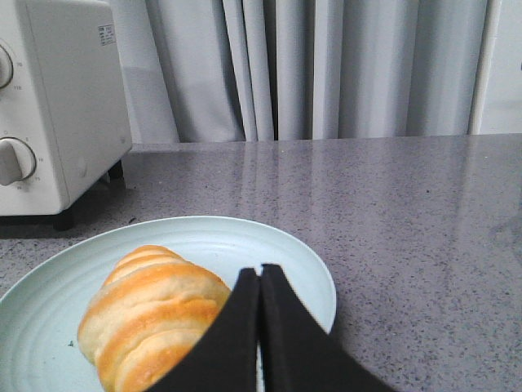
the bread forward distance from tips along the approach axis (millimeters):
81
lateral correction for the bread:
left
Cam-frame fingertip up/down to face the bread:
down
